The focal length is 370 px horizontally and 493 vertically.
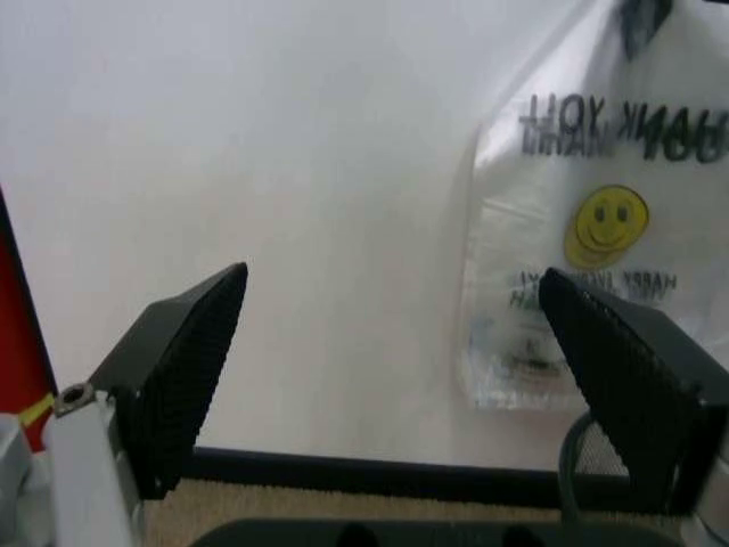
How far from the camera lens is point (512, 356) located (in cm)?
46.3

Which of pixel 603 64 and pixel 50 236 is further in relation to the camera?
pixel 50 236

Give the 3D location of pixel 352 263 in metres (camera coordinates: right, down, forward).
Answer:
(-0.012, -0.012, 0.499)

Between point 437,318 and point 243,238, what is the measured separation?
279mm

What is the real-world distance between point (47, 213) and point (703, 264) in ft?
2.805

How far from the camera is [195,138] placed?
0.463 m

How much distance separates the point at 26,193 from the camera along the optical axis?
495 millimetres

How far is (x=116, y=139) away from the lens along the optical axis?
46.9 cm

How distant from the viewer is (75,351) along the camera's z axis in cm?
56.3

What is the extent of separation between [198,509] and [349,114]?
1.688 feet

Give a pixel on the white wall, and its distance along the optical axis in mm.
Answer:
(285, 171), 468 mm

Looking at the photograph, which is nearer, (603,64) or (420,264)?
(603,64)

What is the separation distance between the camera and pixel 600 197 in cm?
42.3

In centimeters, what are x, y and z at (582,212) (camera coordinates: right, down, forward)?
(25.6, -5.5, 42.5)

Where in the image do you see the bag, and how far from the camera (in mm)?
(592, 228), 433 mm

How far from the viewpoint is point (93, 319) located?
545 mm

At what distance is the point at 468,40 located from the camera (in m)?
0.414

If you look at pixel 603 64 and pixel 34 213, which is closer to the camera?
pixel 603 64

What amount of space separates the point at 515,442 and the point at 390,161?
382mm
